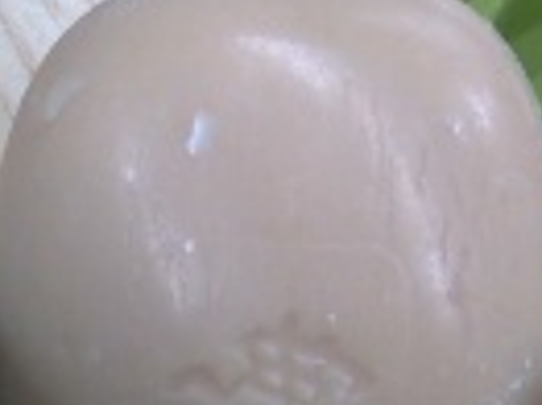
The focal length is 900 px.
distance from pixel x=349, y=216 to pixel x=345, y=192 (mm) ... 2
pixel x=411, y=47 ↔ pixel x=88, y=291 distance (mm) ... 37
pixel x=411, y=47 depth (from camera) (mm) ... 85
estimated depth of pixel x=304, y=109 (mm) ... 81
